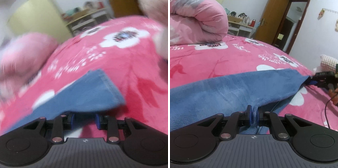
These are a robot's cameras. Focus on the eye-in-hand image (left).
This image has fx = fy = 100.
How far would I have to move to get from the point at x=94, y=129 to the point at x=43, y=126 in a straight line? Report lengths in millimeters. 95 millimeters.
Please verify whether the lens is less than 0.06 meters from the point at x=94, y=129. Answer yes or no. No.
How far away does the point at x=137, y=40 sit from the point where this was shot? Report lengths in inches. 11 inches.
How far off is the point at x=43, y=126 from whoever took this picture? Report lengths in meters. 0.07 meters.
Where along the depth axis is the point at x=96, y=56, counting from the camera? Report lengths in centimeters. 31 centimeters.
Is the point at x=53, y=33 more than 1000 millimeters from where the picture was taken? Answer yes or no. Yes.
